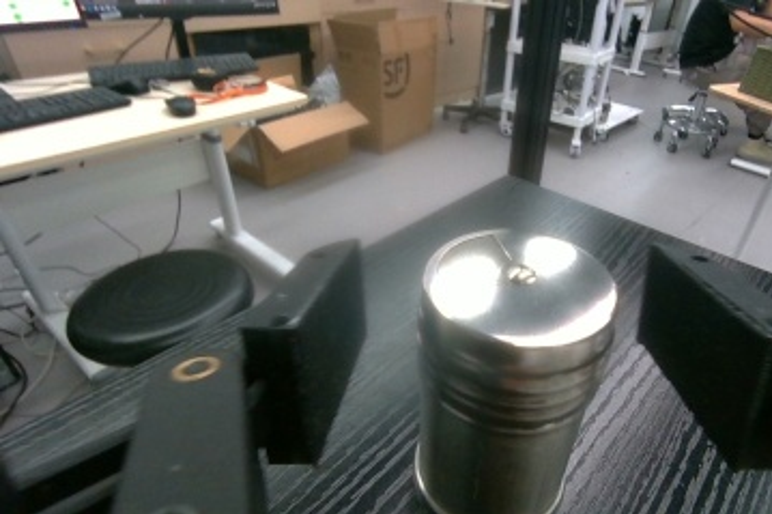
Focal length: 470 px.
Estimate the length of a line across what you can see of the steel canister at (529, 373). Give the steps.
True span ≈ 3.6 cm
Edge pixels: (420, 370), (601, 375)
Span in the image = √((601 − 420)² + (375 − 370)²) = 181 px
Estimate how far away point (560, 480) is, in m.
0.11
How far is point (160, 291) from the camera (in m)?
0.89
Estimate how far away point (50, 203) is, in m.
1.25
